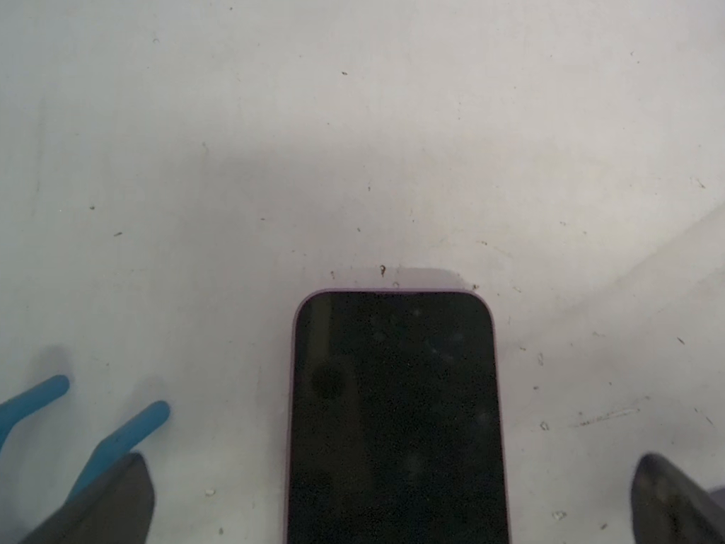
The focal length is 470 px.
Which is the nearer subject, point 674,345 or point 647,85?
point 674,345

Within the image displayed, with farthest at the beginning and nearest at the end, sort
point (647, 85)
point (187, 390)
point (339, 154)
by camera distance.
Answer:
point (647, 85) > point (339, 154) > point (187, 390)

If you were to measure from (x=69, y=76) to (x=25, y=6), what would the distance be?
0.124ft

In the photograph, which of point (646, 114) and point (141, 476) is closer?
point (141, 476)

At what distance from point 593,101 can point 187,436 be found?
20.9cm

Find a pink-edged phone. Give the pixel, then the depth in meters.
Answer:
[394,529], 0.158 meters

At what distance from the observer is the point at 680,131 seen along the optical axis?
0.208 m

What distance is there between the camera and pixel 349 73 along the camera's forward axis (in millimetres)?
201

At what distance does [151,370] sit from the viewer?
171 mm

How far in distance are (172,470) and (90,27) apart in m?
0.164

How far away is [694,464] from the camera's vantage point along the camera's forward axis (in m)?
0.177

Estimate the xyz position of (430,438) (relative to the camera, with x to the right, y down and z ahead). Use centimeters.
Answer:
(2.3, 5.0, 16.4)

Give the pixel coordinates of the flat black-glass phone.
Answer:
[394,456]

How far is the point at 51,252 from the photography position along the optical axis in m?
0.176

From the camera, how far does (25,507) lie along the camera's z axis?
0.160 m

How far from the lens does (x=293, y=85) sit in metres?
0.197

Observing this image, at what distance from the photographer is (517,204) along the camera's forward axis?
194mm

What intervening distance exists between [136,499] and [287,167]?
0.121 meters

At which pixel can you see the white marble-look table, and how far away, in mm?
[390, 86], 201 mm

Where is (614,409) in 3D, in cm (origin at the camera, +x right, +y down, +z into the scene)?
(9.5, 4.8, 17.9)
